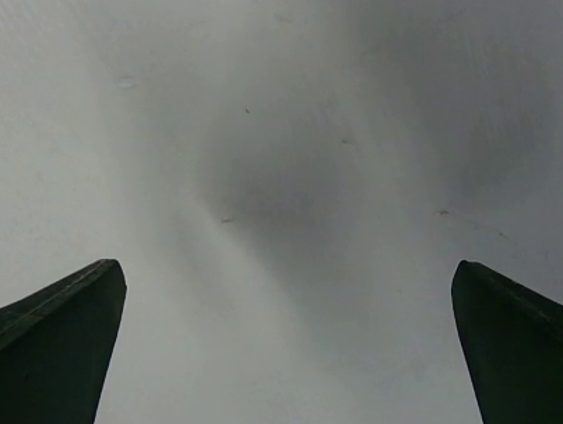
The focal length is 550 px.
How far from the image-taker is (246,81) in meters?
0.145

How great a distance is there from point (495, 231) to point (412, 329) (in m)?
0.052

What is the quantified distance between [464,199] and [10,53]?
135 millimetres

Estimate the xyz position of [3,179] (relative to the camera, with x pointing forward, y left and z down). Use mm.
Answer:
(192, 97, -11)

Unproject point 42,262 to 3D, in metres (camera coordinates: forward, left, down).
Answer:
(0.218, 0.094, 0.020)

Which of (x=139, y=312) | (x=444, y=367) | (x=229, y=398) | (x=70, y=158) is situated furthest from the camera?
(x=229, y=398)

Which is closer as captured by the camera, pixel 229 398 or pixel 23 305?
pixel 23 305

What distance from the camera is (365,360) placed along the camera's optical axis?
0.210 meters

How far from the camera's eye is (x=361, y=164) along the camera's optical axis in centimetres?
15.3

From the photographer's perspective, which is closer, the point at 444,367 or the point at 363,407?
the point at 444,367

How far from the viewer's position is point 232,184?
169 millimetres

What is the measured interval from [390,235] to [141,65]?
87 mm

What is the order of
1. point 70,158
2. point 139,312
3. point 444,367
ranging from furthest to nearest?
point 139,312
point 444,367
point 70,158

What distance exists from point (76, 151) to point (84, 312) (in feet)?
0.230

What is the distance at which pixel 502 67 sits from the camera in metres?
0.126

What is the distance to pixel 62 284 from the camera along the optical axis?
123 millimetres

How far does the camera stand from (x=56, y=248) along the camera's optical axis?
0.210m

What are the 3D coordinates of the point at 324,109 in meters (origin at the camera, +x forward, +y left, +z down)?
(0.145, -0.011, -0.027)

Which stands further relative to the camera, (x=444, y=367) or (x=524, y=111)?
(x=444, y=367)

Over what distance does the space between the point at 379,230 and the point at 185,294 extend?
0.271ft

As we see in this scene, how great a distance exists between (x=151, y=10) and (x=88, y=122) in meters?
0.045

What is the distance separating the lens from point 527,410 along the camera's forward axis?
102mm

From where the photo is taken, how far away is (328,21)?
0.423 ft
